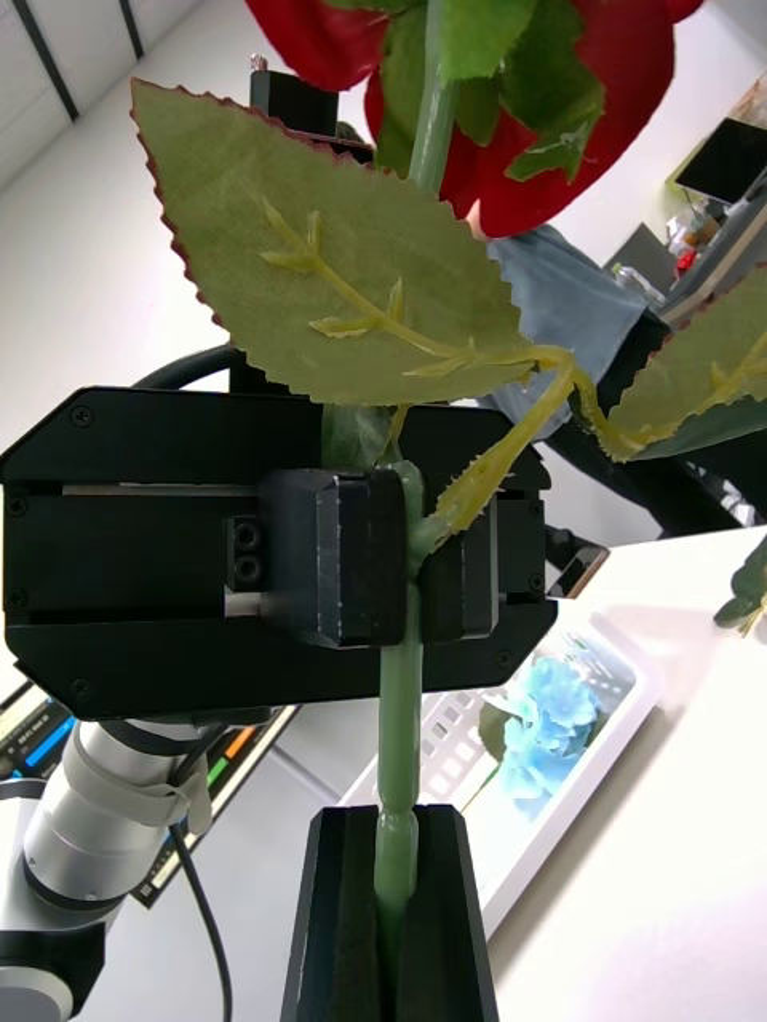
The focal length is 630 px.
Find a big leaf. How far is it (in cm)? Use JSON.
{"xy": [320, 275], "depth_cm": 7.7}
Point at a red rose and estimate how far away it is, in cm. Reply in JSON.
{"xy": [299, 34], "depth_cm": 11.7}
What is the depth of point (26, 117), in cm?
214.6
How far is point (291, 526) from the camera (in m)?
0.098
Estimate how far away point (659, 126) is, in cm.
256.2
